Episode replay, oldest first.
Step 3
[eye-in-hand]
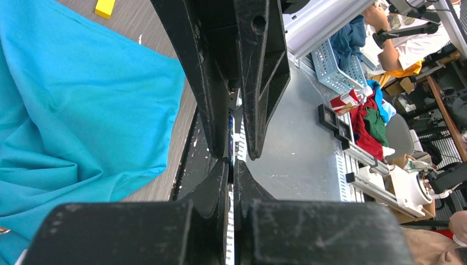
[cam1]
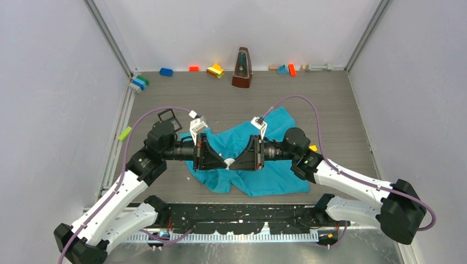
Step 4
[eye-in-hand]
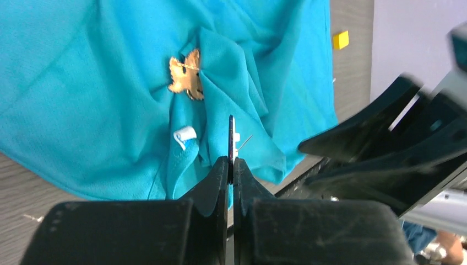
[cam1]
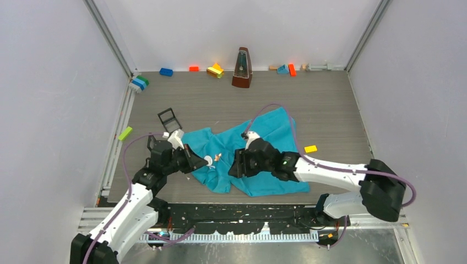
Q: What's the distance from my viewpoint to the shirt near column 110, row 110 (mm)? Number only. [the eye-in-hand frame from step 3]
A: 382
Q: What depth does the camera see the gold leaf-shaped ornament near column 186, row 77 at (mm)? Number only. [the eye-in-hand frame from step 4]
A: 215
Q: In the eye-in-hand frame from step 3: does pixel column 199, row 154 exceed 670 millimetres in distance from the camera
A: no
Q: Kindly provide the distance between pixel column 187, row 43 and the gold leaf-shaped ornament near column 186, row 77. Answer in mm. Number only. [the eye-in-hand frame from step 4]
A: 32
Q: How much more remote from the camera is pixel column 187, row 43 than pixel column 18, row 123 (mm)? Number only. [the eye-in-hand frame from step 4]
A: 77
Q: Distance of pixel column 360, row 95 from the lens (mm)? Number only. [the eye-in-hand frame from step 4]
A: 638
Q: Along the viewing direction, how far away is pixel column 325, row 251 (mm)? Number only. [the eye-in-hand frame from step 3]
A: 30
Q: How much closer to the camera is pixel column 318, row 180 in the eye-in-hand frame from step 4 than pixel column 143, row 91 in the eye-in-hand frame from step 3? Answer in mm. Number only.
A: 227
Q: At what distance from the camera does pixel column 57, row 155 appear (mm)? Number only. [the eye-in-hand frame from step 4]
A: 156
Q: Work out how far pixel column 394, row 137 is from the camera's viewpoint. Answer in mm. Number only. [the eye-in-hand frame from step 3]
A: 1274
